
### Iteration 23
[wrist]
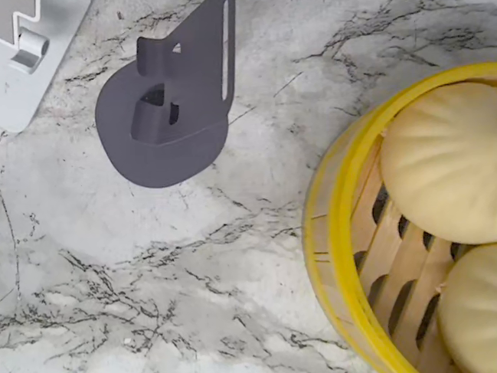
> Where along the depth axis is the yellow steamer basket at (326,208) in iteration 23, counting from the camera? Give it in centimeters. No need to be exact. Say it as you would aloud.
twenty-nine centimetres

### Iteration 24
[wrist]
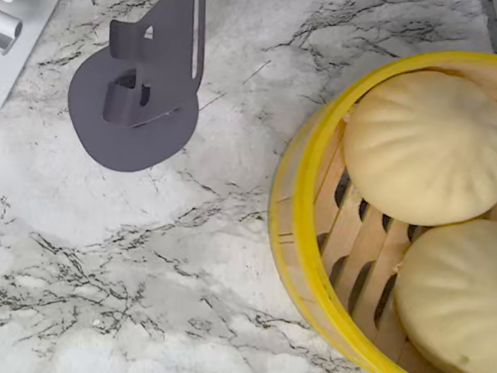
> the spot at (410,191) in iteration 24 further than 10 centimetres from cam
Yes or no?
yes
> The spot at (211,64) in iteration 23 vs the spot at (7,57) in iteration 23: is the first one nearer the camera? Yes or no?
yes
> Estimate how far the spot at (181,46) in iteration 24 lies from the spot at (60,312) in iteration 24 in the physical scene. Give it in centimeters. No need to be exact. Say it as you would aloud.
eighteen centimetres
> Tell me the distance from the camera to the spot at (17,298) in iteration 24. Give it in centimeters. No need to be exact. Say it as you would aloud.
thirty centimetres
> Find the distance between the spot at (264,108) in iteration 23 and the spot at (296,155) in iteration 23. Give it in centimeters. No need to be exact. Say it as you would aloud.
three centimetres
